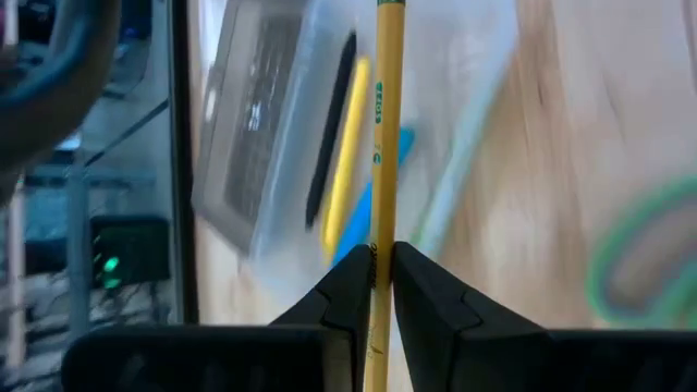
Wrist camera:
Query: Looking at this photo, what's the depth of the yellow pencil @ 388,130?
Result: 9.1 centimetres
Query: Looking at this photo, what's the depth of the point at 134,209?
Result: 289.3 centimetres
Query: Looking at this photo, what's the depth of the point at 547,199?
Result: 17.1 centimetres
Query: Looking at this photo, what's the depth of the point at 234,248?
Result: 30.2 centimetres
